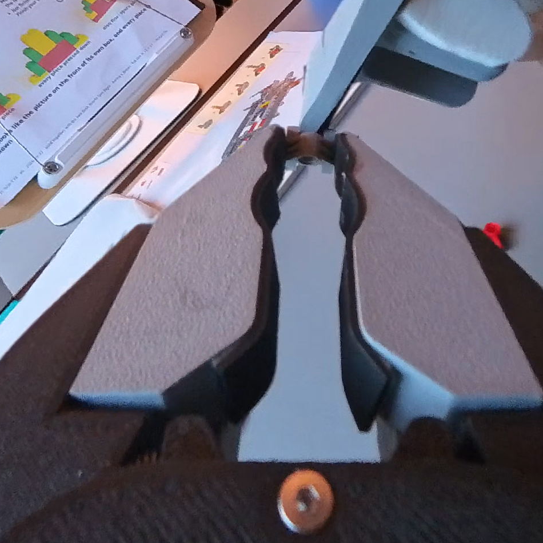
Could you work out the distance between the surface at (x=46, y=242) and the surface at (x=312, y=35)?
359mm
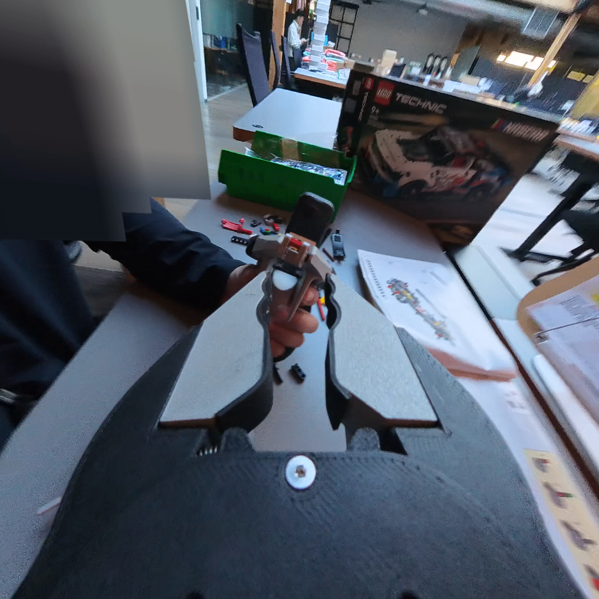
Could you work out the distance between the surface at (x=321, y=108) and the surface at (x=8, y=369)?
1577mm
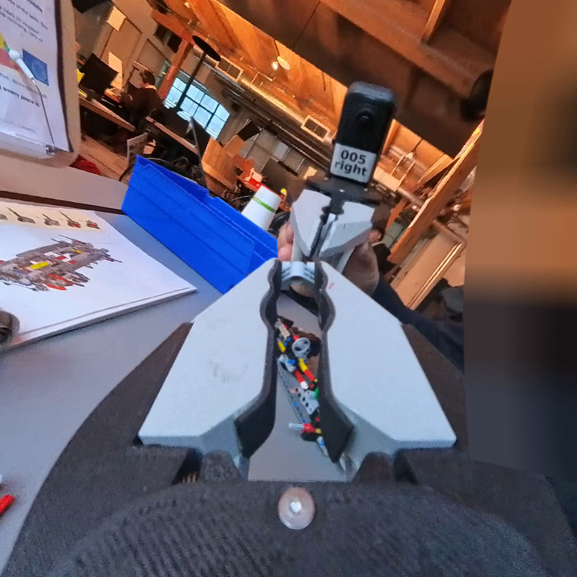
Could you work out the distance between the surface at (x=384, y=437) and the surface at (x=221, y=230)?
463mm
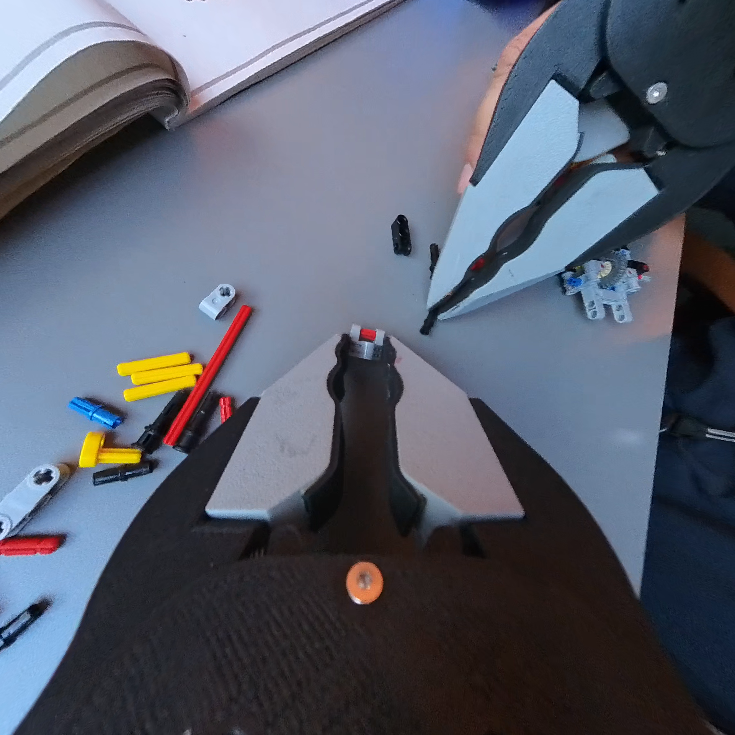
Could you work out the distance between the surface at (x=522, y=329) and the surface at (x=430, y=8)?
284mm
